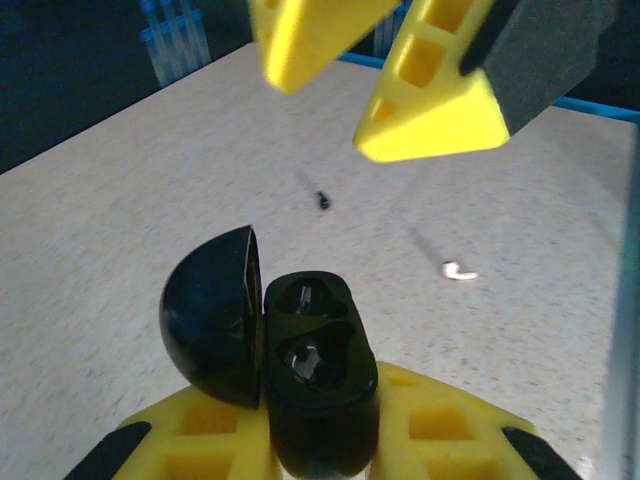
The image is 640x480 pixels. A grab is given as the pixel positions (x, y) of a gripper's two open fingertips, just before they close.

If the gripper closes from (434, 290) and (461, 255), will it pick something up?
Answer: Yes

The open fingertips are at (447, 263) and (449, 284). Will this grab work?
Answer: Yes

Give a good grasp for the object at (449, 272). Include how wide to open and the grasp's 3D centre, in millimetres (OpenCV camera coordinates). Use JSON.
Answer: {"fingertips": [[451, 256], [451, 292]], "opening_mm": 44, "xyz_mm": [124, 33, 368]}

